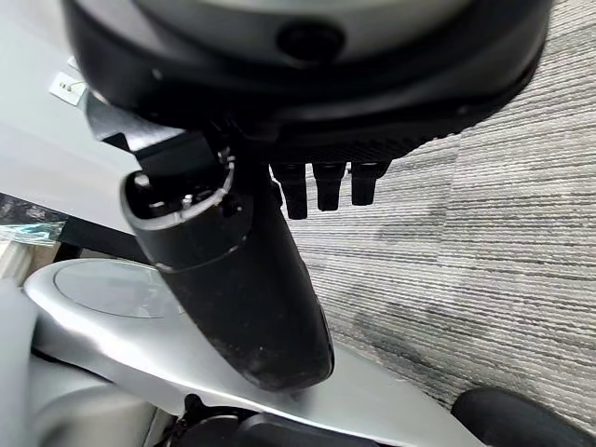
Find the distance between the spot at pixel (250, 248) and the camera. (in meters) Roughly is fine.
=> 0.07 meters.
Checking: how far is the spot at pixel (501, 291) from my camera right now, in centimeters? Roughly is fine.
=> I'd say 42 centimeters.
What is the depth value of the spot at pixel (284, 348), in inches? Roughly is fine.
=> Roughly 3 inches.
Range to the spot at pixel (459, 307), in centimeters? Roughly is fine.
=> 45 centimeters or so.
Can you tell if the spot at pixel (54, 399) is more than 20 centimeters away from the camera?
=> No.
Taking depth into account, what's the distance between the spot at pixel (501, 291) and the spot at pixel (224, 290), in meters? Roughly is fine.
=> Around 0.48 meters.
